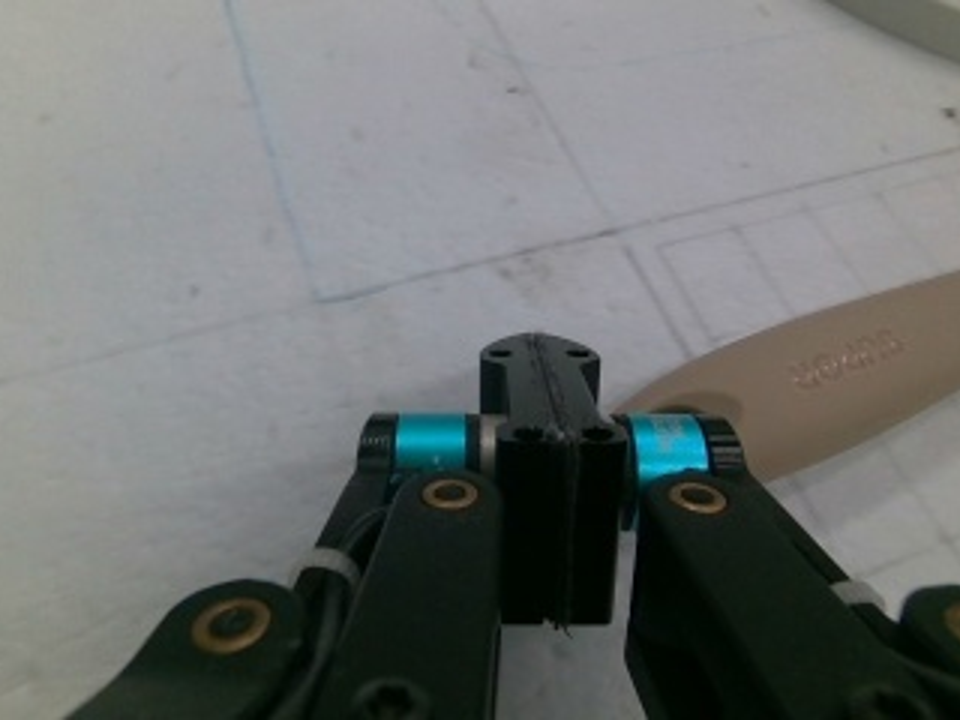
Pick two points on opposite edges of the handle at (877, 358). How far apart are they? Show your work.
Real span ≈ 2.1 cm
Edges: (854, 300), (902, 420)
Apparent span = √((902 − 854)² + (420 − 300)²) = 129 px
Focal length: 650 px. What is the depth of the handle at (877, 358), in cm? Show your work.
Distance from the camera = focal length × real span ÷ apparent span = 650 × 2.1 ÷ 129 = 10.6 cm
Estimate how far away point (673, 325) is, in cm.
12.8
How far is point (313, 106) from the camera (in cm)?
15.1
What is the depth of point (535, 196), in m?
0.142
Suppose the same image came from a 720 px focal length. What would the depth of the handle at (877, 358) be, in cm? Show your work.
Distance from the camera = focal length × real span ÷ apparent span = 720 × 2.1 ÷ 129 = 11.7 cm
